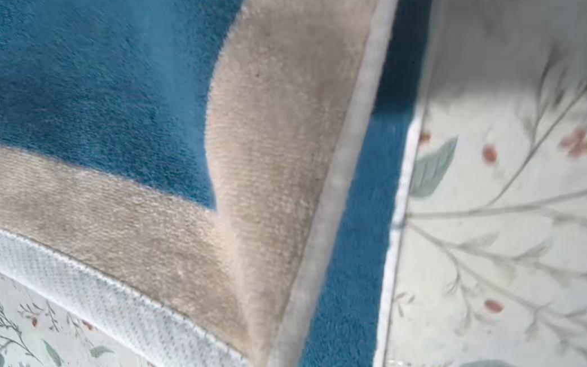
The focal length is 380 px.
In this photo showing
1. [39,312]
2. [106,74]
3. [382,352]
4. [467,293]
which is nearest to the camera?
[106,74]

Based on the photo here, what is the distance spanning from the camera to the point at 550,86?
0.17 meters

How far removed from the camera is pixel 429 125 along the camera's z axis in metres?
0.19

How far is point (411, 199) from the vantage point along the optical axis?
0.657 feet

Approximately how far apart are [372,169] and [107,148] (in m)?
0.13

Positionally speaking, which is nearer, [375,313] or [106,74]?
[106,74]

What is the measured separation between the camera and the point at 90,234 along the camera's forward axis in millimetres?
132

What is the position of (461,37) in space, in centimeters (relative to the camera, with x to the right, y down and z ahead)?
(7.5, -6.1, 18.1)

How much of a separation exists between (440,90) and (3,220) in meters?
0.20

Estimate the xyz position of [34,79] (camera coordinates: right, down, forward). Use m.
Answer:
(-0.130, -0.048, 0.185)

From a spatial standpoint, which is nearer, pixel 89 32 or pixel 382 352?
pixel 89 32

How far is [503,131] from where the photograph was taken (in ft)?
0.59

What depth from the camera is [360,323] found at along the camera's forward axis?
0.22 metres

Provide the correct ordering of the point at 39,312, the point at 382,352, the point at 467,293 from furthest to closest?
the point at 39,312 → the point at 382,352 → the point at 467,293

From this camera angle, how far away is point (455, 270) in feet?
0.65

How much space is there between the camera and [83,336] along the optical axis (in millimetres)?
319

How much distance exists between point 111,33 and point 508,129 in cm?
18.6

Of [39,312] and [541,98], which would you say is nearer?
[541,98]

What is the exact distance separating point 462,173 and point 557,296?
7.0 cm

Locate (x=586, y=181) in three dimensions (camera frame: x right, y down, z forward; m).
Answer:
(0.126, 0.000, 0.173)

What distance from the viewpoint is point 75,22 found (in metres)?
0.19

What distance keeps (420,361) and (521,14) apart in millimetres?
167

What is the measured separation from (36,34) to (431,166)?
0.702ft
